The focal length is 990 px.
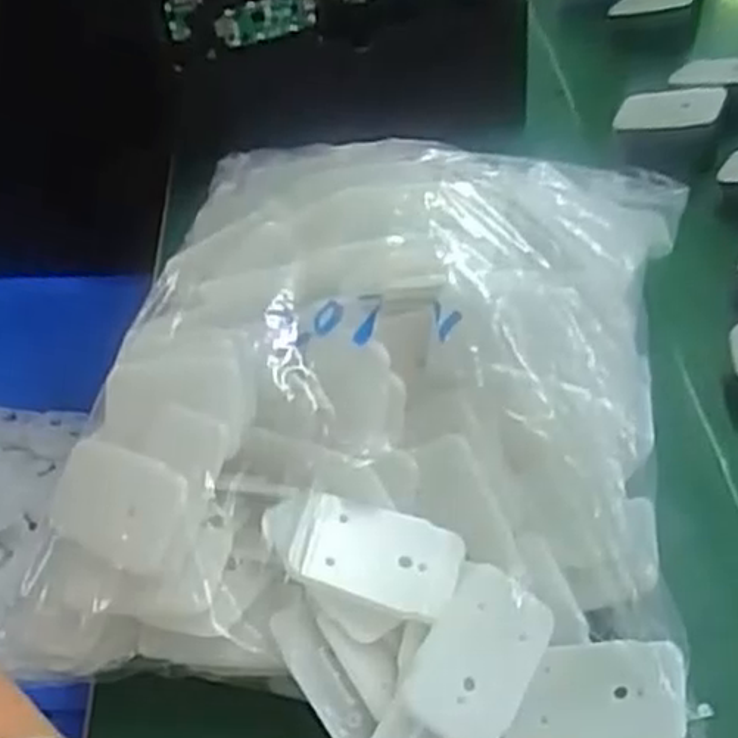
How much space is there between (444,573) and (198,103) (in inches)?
16.92

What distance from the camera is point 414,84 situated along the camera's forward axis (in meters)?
0.675

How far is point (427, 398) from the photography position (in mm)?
440

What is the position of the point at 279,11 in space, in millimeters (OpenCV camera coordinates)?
(-56, -219, 632)

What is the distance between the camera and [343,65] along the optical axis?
2.165 ft

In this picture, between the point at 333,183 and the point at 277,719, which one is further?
the point at 333,183

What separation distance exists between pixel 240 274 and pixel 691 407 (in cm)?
24.8

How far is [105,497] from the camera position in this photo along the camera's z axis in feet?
1.338

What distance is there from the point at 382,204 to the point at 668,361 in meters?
0.192

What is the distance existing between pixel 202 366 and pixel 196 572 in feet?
0.288

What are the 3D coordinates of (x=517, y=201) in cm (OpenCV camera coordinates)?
(6.8, -7.6, 46.3)

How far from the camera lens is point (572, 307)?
43.3 centimetres

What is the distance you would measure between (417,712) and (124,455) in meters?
0.161

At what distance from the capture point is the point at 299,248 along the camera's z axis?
0.447 meters

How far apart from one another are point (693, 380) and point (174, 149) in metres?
0.412

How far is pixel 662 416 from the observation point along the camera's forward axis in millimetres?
531

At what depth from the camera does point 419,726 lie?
1.174ft

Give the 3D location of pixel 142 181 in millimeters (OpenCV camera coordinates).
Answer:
(-174, -140, 768)

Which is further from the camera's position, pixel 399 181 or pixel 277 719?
pixel 399 181

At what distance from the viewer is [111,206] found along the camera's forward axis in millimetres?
795
